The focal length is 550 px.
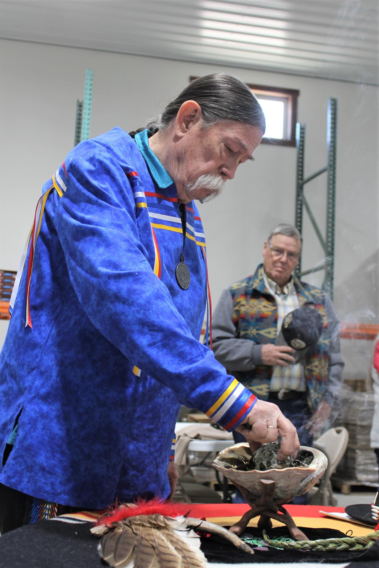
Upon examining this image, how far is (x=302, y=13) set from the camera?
16.4ft

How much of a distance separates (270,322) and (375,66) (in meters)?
2.78

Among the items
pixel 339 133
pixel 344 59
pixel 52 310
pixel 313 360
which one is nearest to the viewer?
pixel 52 310

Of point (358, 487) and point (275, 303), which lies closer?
point (275, 303)

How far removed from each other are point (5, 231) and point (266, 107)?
10.1 ft

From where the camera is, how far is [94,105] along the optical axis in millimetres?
5902

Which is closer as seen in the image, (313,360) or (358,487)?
(313,360)

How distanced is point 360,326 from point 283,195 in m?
2.12

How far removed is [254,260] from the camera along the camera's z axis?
610cm

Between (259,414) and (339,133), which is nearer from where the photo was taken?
(259,414)

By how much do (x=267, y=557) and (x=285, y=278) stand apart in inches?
83.0

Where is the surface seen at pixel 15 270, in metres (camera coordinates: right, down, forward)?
(-1.74, -0.14, 5.51)

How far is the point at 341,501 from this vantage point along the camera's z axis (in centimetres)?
475

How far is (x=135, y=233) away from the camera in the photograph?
3.18 ft

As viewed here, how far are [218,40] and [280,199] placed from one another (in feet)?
5.91

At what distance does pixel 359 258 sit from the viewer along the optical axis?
577 cm

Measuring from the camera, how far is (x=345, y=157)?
5.66 meters

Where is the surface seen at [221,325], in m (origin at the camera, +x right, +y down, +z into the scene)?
(0.16, 0.21, 2.78)

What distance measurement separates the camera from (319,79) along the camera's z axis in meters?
6.20

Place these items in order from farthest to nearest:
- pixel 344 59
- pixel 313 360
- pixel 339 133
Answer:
pixel 339 133
pixel 344 59
pixel 313 360

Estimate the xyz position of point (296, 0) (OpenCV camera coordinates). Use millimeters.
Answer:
(928, -2467, 4812)

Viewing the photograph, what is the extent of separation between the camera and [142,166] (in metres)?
1.13

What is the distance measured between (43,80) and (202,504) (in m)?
5.46
